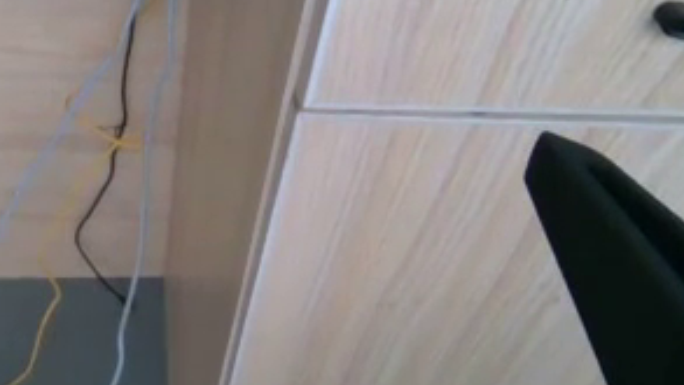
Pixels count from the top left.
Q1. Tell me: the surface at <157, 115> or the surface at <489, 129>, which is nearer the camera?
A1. The nearer to the camera, of the surface at <157, 115> and the surface at <489, 129>, is the surface at <489, 129>.

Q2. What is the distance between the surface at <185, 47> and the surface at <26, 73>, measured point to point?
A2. As the crow flies, the surface at <185, 47> to the surface at <26, 73> is 200 mm.

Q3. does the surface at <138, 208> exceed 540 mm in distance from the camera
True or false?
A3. true

